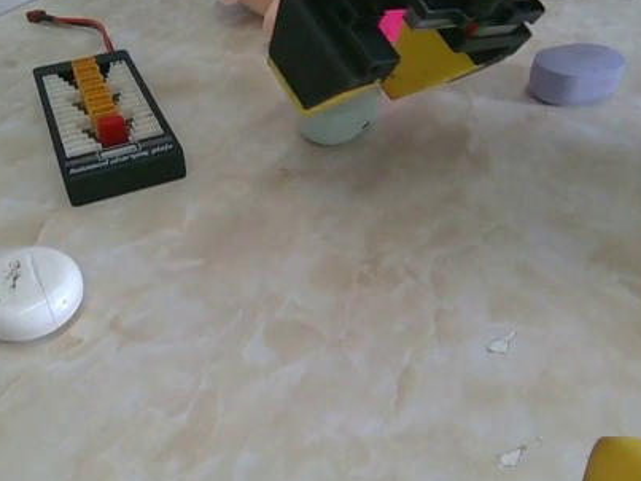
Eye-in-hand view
Which of these is closer to the viewer: point <220, 268> or point <415, 62>? point <220, 268>
Depth to point <490, 265>, please. around 31.0cm
how far between point <73, 152> and point <490, 265> around 23.3cm
For point <261, 110> and point <73, 152>, which is farther from the camera? point <261, 110>
Give me the direct distance from point <326, 110> to point <266, 129>. around 5.0cm
Depth estimate for point <326, 110>, please. around 36.4cm
